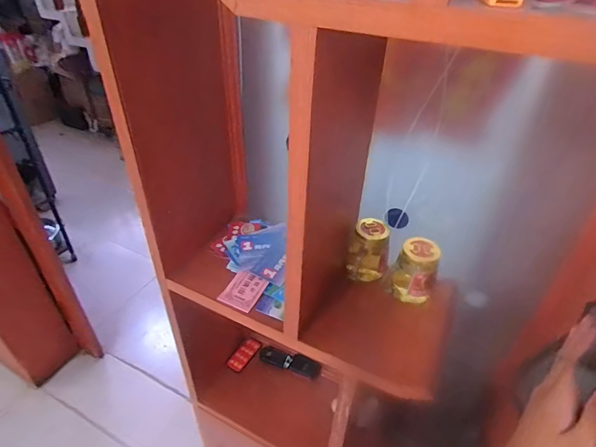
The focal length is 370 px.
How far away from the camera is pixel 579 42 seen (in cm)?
21.5

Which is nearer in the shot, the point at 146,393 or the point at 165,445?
the point at 165,445

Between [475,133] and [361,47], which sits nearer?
[361,47]

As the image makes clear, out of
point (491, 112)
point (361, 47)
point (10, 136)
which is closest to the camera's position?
point (361, 47)

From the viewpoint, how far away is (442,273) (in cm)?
56.4

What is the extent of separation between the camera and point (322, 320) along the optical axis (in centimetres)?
52.6

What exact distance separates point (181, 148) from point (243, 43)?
0.185 metres

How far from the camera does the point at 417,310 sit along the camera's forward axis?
0.527 meters

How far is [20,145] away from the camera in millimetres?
2127

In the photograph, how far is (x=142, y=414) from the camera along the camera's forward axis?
6.380 ft

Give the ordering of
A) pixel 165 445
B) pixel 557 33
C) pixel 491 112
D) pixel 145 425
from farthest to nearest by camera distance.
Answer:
pixel 145 425 → pixel 165 445 → pixel 491 112 → pixel 557 33

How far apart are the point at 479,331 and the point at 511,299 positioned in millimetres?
68

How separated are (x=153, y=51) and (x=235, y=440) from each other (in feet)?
2.982

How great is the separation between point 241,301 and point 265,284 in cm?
4.5

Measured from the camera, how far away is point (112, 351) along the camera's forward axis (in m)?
1.950

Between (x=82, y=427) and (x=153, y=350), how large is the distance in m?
0.503

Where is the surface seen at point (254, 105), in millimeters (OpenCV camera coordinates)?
(-68, -186, 586)

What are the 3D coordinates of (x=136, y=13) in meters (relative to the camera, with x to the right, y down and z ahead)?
(-0.173, -0.227, 0.400)

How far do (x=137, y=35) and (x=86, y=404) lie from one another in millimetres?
2089

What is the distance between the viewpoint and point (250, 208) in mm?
697

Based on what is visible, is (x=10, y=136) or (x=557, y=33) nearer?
(x=557, y=33)

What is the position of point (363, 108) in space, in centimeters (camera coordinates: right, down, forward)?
(8.3, -14.4, 46.7)

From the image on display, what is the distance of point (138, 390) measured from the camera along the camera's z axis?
6.496 feet
